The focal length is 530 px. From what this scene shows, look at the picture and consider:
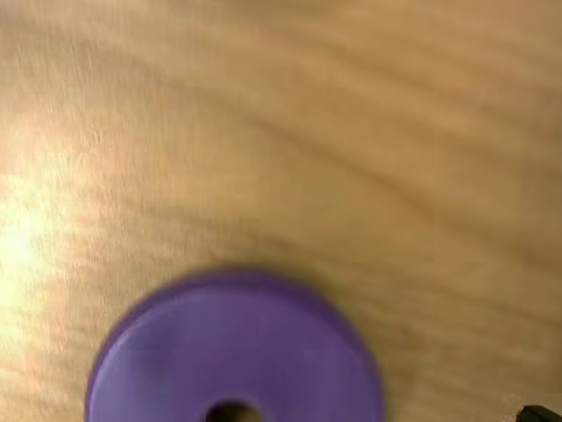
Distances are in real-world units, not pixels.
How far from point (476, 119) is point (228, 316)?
8.1 centimetres

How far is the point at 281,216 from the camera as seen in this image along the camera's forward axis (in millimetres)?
143

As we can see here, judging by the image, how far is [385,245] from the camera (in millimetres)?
144

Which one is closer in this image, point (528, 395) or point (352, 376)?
point (352, 376)

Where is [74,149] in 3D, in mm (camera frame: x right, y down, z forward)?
(-55, -16, 140)

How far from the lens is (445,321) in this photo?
5.73 inches

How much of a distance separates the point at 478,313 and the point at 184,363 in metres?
0.080

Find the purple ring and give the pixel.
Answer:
(236, 383)

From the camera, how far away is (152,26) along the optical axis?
13.8cm

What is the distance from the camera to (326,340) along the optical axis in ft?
0.413

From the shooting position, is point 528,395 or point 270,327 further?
point 528,395

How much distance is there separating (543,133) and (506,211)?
0.022 meters

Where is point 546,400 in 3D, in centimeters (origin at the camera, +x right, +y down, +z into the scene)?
(7.4, 5.3, 14.8)

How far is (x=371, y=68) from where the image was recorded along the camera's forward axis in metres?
0.140

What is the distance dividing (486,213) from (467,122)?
0.025 m

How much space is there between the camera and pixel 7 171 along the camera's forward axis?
0.460 feet

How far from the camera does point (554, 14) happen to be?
0.458 ft
